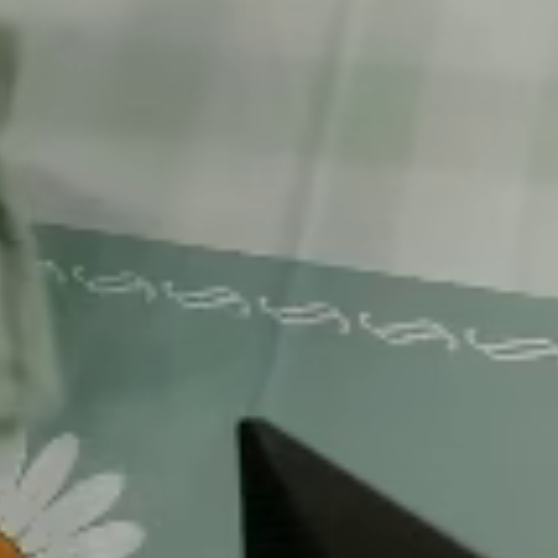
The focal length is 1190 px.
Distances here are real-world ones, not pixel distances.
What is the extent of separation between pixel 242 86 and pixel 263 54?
15 millimetres

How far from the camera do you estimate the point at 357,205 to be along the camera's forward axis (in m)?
0.42

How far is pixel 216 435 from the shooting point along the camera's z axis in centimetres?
40.4

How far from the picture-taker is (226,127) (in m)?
0.44

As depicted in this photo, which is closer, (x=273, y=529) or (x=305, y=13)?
(x=273, y=529)

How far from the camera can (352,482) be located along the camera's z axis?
172 millimetres

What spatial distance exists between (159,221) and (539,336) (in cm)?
13.4

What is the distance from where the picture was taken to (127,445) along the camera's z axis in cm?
40.8

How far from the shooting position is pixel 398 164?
0.42 metres

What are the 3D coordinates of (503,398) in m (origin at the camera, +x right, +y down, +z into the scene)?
(0.069, 0.037, 0.395)

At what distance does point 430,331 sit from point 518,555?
0.242 ft

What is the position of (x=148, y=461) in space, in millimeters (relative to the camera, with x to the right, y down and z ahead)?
(-44, 62, 405)

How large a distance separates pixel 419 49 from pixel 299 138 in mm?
53

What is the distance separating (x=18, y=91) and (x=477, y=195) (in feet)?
0.59

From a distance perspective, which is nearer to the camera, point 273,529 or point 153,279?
point 273,529

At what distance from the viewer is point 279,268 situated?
0.42 m

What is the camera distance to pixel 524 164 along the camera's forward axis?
41.8 centimetres

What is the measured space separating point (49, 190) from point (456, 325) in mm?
155

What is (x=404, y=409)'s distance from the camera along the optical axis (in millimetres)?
398

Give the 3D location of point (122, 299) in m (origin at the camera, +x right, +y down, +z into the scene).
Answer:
(-0.055, 0.008, 0.424)

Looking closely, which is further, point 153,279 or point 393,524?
point 153,279
